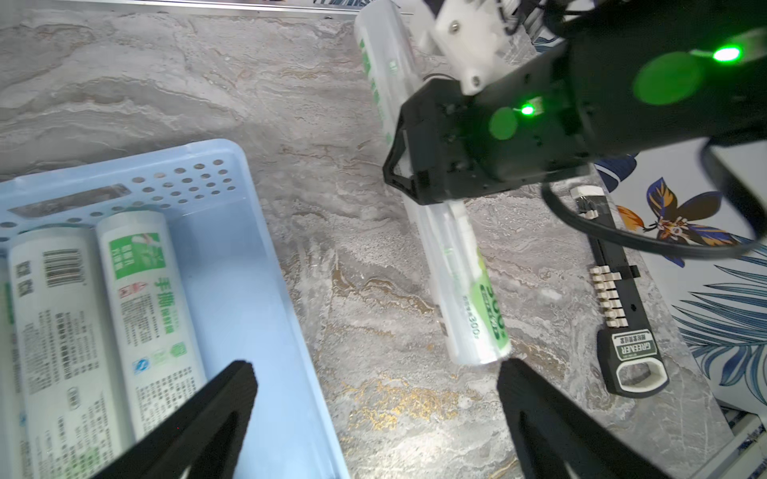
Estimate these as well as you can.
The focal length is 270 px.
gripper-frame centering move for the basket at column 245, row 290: Left by 13.3 centimeters and down by 8.9 centimeters.
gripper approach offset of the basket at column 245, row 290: 15.1 centimeters.
